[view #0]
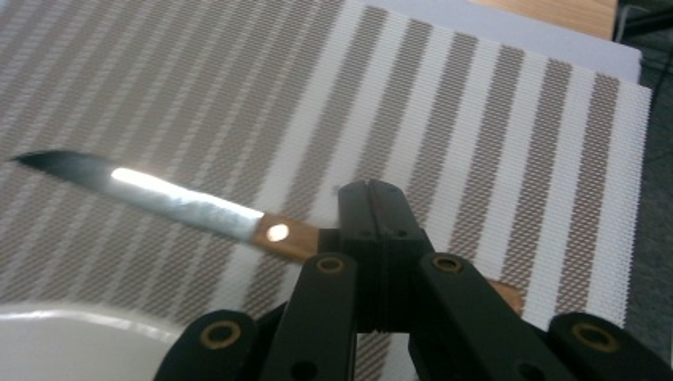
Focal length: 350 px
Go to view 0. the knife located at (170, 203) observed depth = 0.139 m
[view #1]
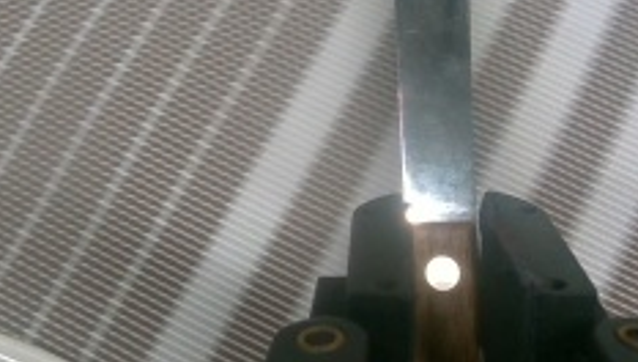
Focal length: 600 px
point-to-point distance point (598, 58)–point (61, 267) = 0.127 m
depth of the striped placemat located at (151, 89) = 0.140 m
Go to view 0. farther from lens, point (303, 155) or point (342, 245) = point (303, 155)
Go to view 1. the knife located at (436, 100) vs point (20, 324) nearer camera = the knife located at (436, 100)
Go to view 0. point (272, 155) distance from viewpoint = 0.147 m
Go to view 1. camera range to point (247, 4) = 0.143 m
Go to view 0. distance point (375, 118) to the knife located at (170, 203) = 0.093 m
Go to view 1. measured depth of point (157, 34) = 0.143 m
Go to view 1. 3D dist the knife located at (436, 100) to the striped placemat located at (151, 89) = 0.073 m
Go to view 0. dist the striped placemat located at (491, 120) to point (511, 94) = 0.017 m
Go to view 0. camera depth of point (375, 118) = 0.153 m
